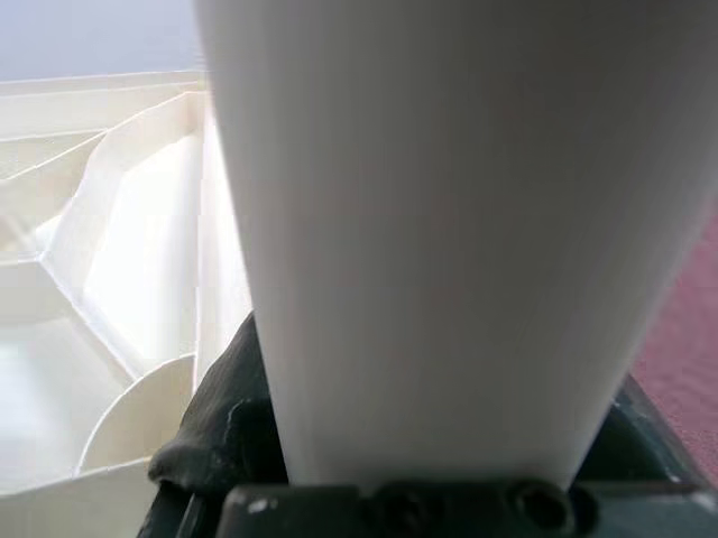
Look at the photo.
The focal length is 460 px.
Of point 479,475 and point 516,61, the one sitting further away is point 479,475.
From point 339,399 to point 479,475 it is 1in.
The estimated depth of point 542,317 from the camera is 2in.
